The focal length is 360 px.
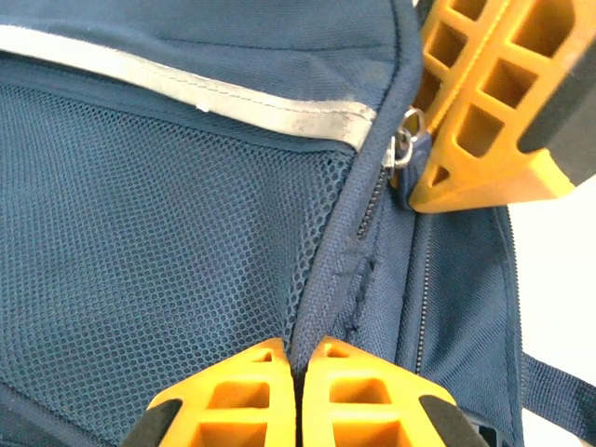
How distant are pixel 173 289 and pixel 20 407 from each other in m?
0.053

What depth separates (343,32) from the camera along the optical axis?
0.097 meters

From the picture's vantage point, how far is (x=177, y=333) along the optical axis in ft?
0.338

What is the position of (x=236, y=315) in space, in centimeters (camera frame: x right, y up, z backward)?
(-1.6, -2.6, -10.1)

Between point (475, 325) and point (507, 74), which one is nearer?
point (507, 74)

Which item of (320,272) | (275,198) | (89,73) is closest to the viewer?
(320,272)

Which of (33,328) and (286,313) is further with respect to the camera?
(33,328)

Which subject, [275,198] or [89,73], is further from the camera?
[89,73]

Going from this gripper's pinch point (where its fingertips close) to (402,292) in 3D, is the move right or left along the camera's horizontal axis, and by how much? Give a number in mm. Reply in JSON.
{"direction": "right", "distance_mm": 34}

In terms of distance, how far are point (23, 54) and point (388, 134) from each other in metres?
0.150

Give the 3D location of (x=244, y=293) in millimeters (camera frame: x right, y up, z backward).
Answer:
(-14, -20, -102)

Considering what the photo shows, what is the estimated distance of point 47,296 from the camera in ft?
0.366

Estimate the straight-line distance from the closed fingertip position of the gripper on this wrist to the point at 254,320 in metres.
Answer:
0.015

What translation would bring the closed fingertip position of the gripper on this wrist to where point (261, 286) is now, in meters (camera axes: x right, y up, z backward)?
(-0.010, 0.016, -0.007)

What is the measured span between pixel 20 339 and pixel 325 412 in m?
0.099

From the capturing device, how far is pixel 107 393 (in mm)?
101

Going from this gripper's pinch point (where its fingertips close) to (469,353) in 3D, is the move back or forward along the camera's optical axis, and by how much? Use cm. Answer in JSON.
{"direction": "forward", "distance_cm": 4.7}

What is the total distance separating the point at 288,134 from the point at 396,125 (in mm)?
31

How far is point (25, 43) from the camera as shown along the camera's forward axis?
5.54 inches

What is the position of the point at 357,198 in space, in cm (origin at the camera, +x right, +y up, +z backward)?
(1.4, 0.5, -7.9)

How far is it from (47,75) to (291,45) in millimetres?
103

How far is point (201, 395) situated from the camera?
0.065 meters

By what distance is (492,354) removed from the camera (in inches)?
5.56

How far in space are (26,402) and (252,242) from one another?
0.254ft

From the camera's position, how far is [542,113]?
74 mm

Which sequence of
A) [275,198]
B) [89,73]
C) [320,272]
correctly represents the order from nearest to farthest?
[320,272]
[275,198]
[89,73]

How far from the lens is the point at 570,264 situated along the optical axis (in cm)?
19.5
